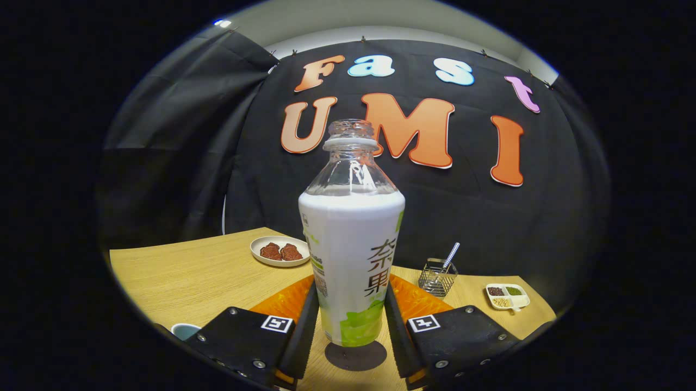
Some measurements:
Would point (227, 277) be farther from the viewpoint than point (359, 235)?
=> yes
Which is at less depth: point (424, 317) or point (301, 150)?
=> point (424, 317)
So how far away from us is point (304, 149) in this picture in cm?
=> around 71.0 centimeters
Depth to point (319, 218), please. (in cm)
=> around 7.9 centimeters
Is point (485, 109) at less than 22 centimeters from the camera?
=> no
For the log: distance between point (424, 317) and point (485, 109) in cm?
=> around 79.9 centimeters
